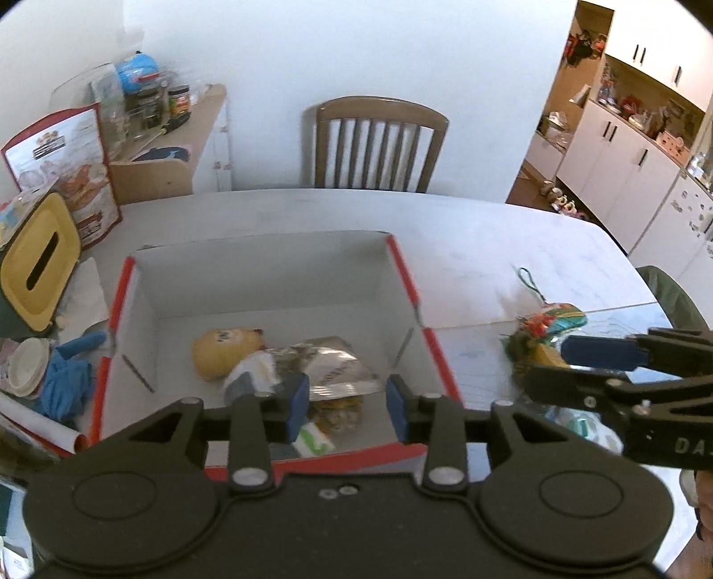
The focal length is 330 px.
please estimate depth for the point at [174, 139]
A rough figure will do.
63 centimetres
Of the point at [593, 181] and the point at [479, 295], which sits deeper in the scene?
the point at [593, 181]
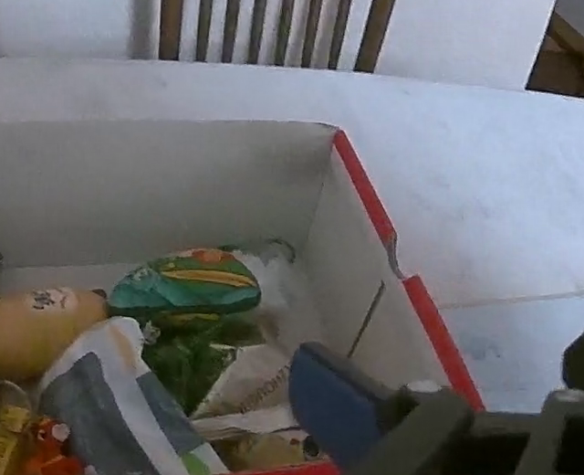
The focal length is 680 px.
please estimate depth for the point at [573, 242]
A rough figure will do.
58 centimetres
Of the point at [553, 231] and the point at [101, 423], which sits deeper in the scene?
the point at [553, 231]
